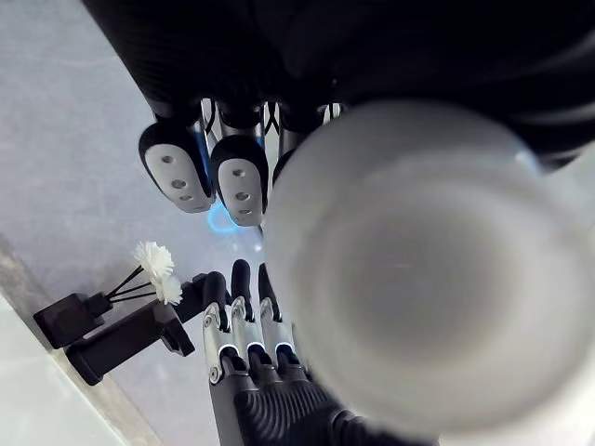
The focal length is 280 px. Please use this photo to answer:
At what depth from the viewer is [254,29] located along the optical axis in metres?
0.055

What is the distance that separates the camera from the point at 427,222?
0.060m

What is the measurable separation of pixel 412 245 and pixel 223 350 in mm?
137

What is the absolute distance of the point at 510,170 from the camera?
0.173ft

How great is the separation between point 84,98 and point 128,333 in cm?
30.0

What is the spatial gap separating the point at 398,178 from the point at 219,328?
0.497 ft

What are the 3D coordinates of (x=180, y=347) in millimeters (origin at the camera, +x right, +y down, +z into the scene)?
(-112, 106, 253)

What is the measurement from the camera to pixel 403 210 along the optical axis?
61mm

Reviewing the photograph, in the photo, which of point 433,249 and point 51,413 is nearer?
point 433,249

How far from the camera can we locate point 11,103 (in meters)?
0.321

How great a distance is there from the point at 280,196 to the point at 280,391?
4.33 inches

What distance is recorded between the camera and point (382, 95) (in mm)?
57

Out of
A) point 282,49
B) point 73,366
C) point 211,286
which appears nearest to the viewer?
point 282,49

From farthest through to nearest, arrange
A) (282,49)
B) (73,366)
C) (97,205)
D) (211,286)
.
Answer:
1. (97,205)
2. (73,366)
3. (211,286)
4. (282,49)

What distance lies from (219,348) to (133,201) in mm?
307

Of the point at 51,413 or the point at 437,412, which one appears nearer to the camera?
the point at 437,412

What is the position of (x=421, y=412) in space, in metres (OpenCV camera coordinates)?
(0.028, 0.044, 0.068)

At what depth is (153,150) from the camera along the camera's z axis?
0.092m

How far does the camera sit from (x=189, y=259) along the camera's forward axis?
41.7cm

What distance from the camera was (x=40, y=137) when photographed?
0.334m

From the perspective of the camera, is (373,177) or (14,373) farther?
(14,373)

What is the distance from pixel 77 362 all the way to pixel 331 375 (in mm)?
332

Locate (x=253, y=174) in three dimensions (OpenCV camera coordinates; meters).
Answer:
(-0.018, -0.020, 0.099)
